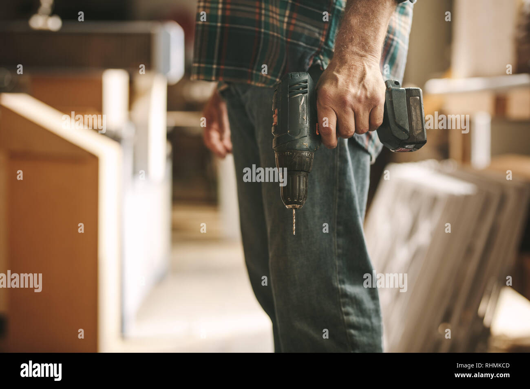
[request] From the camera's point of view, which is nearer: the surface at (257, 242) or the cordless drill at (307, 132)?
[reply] The cordless drill at (307, 132).
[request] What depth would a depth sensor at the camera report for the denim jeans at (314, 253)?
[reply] Approximately 104.8 centimeters.
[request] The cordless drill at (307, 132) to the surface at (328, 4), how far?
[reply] Approximately 22.8 centimeters.
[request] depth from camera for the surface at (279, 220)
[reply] Approximately 106.8 centimeters.
